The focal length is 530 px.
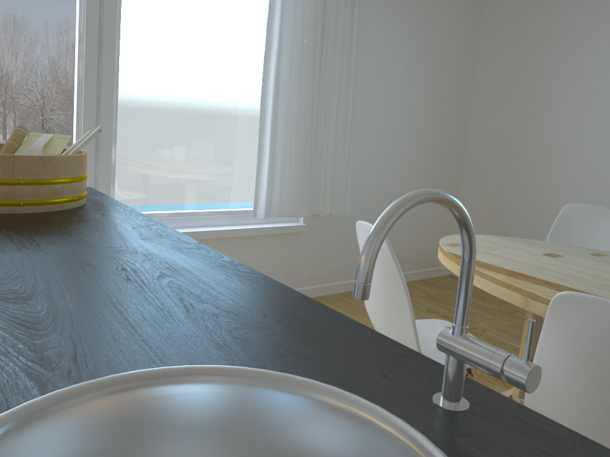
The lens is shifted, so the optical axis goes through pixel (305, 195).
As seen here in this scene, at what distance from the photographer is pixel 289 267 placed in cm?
361

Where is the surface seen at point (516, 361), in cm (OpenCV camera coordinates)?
(18, 14, 46)

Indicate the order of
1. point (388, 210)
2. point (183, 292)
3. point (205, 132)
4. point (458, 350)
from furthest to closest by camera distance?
1. point (205, 132)
2. point (183, 292)
3. point (458, 350)
4. point (388, 210)

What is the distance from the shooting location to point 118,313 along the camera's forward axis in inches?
26.7

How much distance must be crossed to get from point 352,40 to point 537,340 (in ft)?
7.25

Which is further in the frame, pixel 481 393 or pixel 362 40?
pixel 362 40

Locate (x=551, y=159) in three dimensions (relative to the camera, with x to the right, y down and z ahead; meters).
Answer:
(1.86, -0.27, 3.97)

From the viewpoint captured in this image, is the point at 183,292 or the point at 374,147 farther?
the point at 374,147

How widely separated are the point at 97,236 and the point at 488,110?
3.93m

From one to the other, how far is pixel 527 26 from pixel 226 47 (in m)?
2.43

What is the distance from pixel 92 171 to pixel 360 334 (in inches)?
96.6

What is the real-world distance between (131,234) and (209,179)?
2.14 m

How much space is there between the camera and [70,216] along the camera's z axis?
125cm

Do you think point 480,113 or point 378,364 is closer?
point 378,364

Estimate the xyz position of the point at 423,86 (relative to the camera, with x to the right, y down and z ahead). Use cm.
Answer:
(93, -85, 414)

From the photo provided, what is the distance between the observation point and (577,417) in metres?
1.23

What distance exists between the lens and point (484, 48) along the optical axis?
4417mm

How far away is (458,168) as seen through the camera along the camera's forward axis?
4570mm

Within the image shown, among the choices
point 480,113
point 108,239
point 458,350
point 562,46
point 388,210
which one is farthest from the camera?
point 480,113

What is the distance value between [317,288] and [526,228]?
5.70 feet

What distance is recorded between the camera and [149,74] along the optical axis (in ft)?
9.61

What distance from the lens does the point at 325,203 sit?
11.7 ft

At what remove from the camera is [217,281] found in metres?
0.85
